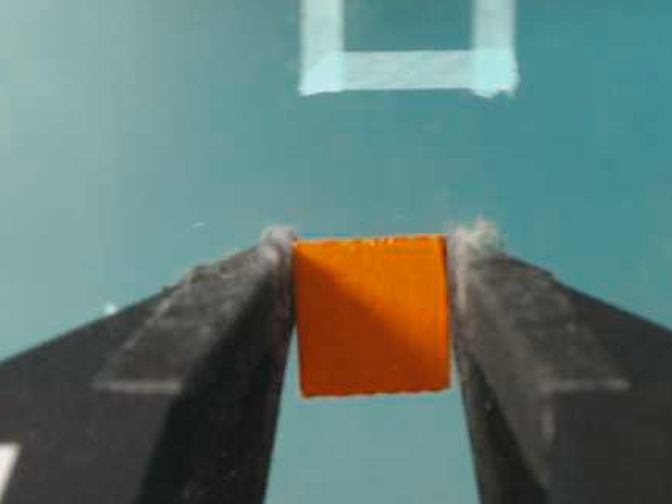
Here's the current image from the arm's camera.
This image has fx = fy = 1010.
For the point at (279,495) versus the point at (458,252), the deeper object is the point at (279,495).
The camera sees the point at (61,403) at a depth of 9cm.
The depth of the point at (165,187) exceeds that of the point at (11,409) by 23cm.
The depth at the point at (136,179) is 31cm.
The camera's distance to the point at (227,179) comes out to 31cm.
